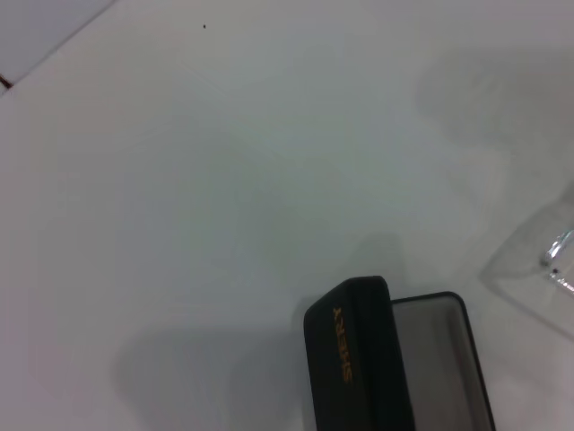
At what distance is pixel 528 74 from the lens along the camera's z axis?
316 mm

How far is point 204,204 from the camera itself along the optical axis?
0.320m

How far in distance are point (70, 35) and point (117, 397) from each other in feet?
0.813

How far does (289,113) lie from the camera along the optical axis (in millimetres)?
334

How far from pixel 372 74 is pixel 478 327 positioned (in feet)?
0.525

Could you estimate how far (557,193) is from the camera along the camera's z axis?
0.288m

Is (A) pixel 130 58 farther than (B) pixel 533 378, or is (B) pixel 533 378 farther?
(A) pixel 130 58

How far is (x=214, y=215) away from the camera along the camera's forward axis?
0.316m

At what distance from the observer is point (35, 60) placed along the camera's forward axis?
378mm

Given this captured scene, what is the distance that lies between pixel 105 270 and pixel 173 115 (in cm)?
10.6

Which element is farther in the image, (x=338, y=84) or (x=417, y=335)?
(x=338, y=84)

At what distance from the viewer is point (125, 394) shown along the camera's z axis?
285 millimetres

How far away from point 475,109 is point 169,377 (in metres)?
0.225

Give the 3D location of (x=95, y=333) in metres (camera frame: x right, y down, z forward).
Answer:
(-0.101, 0.063, 0.301)

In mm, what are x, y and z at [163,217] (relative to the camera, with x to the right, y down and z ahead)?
(-69, 0, 321)

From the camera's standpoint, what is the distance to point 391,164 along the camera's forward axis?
0.310m

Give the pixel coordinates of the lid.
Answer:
[349, 358]

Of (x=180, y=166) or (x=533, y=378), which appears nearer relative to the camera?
(x=533, y=378)
